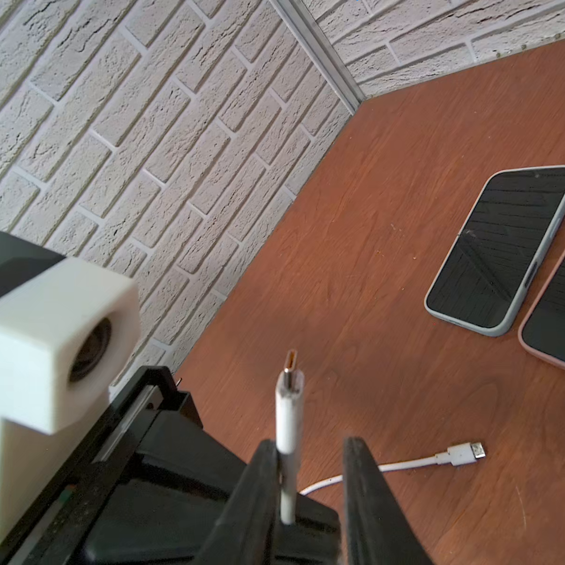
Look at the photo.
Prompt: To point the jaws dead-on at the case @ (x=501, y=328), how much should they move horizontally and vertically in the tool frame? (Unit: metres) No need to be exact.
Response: Right 0.14 m and down 0.05 m

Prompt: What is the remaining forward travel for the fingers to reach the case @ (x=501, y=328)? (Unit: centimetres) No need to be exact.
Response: 14 cm

